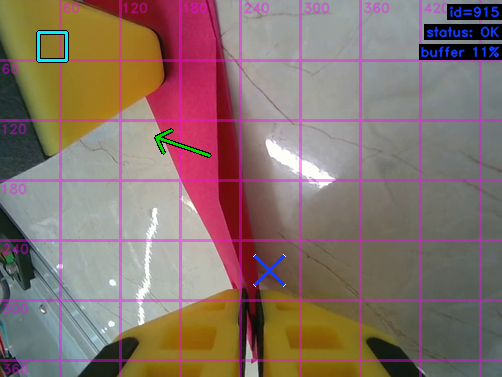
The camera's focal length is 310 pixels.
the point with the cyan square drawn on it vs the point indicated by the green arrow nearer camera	the point with the cyan square drawn on it
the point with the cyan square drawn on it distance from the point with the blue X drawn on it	3.1 inches
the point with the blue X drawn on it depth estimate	3.8 inches
